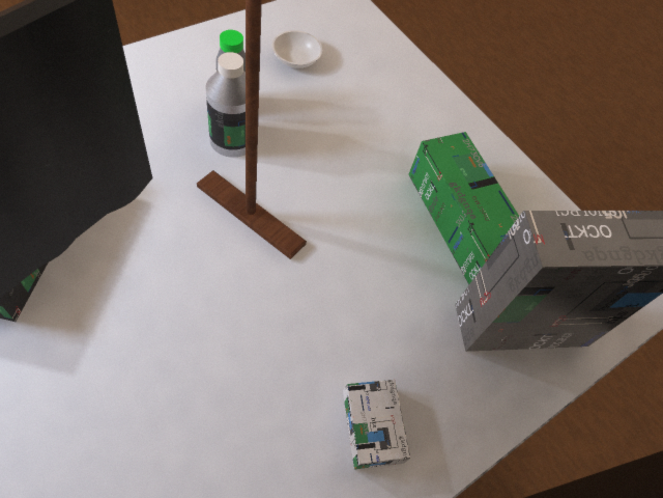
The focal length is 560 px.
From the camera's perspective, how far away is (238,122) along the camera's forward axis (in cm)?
71.0

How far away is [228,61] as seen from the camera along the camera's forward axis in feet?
2.172

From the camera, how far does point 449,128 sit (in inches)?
33.31

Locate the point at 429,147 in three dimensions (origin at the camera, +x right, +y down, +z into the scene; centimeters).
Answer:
(12.6, -13.0, 72.3)

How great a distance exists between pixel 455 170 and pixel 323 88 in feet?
0.872

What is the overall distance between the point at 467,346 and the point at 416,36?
1.794 meters

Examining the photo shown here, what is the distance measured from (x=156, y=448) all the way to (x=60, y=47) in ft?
1.293

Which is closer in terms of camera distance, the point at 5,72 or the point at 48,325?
the point at 5,72

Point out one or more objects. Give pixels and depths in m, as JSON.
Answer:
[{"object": "box", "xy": [462, 199], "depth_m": 0.686}, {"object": "bowl", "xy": [296, 49], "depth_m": 0.887}, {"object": "bottle", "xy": [227, 106], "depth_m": 0.683}]

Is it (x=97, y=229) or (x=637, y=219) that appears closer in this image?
(x=637, y=219)

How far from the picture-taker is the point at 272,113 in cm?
81.4

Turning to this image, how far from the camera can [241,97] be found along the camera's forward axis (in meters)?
0.683

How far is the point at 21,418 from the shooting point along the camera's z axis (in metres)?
0.557

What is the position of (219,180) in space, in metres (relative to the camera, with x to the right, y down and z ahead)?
(-0.145, -0.089, 0.725)

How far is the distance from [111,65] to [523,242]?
0.374 metres

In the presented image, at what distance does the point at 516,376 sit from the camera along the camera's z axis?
0.651 metres

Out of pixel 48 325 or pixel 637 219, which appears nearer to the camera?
pixel 637 219

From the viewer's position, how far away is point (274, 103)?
82.5cm
